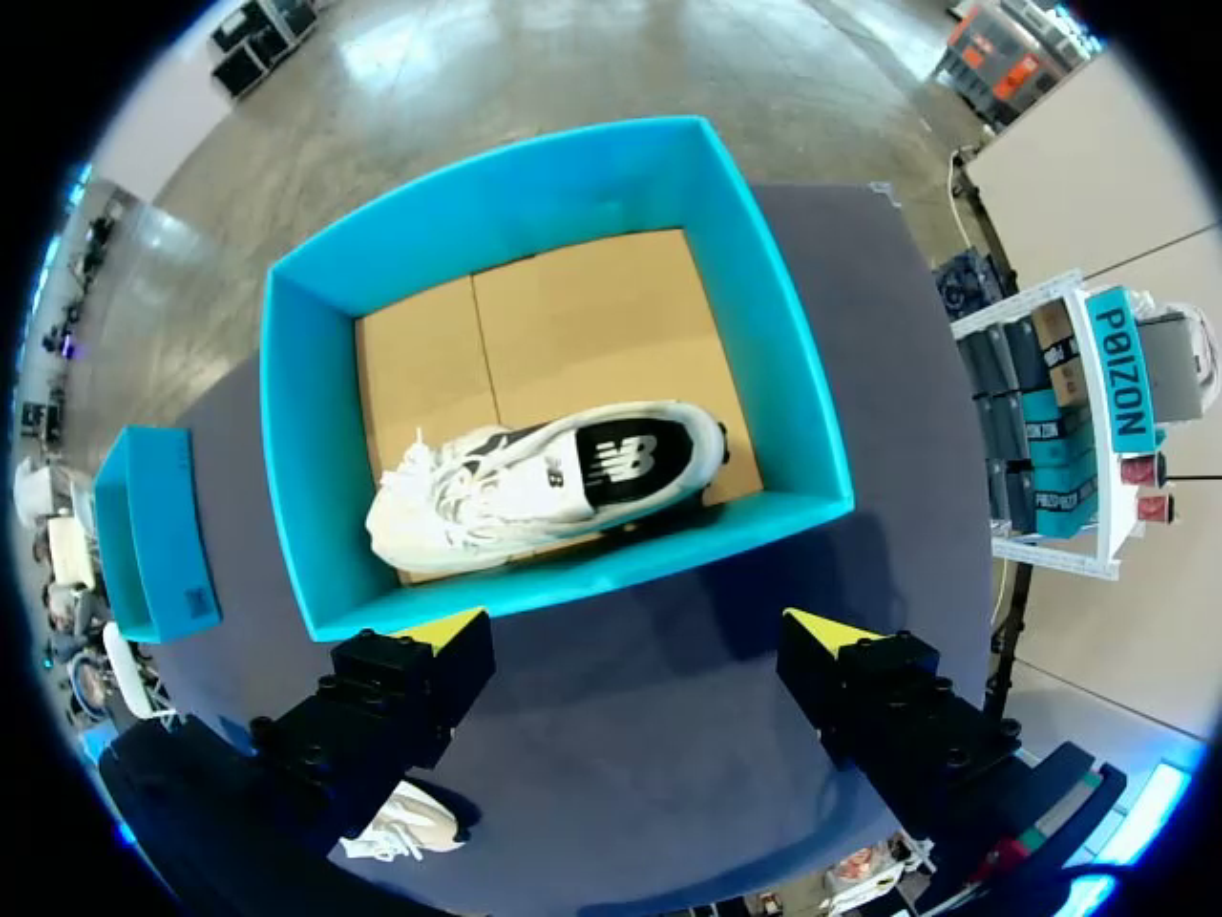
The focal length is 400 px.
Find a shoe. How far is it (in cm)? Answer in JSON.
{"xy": [499, 495], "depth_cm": 24.2}
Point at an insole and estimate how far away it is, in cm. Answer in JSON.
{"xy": [634, 457], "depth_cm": 28.9}
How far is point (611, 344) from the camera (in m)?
0.343
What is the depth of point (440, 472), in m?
0.255
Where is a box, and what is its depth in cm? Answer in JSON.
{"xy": [541, 195], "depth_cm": 26.0}
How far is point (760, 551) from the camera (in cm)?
35.0
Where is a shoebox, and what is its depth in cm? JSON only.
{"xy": [493, 234], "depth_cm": 29.0}
